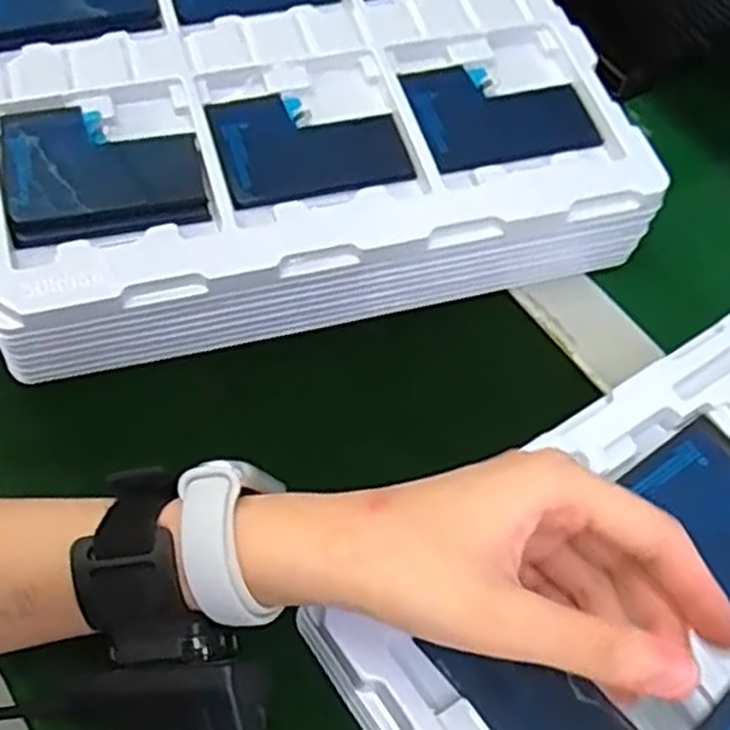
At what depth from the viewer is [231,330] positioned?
0.407 meters

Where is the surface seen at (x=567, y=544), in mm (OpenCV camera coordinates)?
(68, 62, 286)

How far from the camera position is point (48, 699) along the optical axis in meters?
0.309

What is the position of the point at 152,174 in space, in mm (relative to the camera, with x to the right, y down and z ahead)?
(-103, -90, 401)

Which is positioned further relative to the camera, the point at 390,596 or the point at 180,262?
the point at 180,262

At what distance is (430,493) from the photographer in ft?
0.868

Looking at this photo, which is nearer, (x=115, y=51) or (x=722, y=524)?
(x=722, y=524)

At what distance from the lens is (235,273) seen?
37.5 centimetres

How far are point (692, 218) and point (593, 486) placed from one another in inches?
16.00

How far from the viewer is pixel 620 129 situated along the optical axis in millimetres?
444

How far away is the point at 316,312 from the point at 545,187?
125mm

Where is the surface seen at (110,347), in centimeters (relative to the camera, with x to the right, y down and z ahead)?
(-12.1, -0.8, 38.9)

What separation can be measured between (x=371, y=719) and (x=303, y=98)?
30.6cm

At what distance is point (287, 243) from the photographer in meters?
0.384

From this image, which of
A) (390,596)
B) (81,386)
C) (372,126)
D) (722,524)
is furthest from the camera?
(372,126)

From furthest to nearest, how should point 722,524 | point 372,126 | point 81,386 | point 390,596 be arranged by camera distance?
point 372,126 → point 81,386 → point 722,524 → point 390,596

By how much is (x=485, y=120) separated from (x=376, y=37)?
0.077m

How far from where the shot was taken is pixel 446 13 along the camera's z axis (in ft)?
1.587

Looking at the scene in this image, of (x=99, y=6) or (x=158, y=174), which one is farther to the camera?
(x=99, y=6)

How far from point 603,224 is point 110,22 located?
0.278 meters

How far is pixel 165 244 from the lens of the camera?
383 mm

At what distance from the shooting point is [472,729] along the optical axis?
30.3cm

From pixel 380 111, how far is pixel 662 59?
0.700 ft
